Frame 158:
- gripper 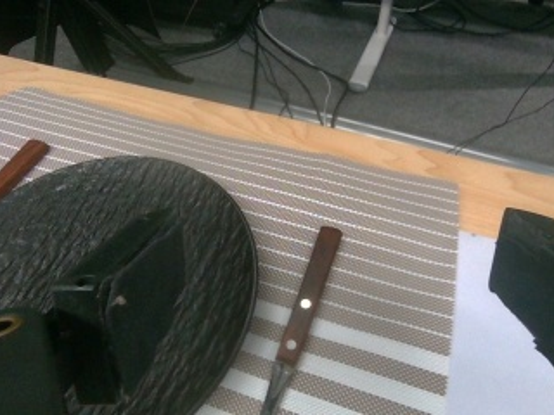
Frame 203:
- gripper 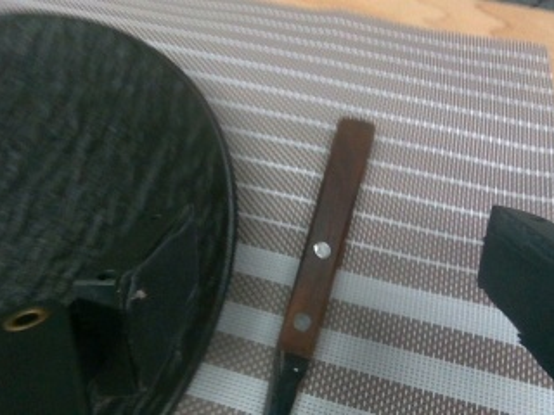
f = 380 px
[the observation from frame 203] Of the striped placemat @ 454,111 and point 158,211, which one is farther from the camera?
striped placemat @ 454,111
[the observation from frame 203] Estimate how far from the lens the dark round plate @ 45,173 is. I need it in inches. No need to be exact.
6
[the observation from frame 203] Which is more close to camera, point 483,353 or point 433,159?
point 483,353
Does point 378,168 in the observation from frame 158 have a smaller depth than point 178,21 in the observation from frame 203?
No.
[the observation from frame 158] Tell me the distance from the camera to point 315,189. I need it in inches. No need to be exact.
12
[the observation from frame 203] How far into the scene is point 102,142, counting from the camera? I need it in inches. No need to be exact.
6
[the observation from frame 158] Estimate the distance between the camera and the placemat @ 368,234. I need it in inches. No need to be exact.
11
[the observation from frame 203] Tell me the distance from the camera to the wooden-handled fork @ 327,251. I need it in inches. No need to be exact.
5
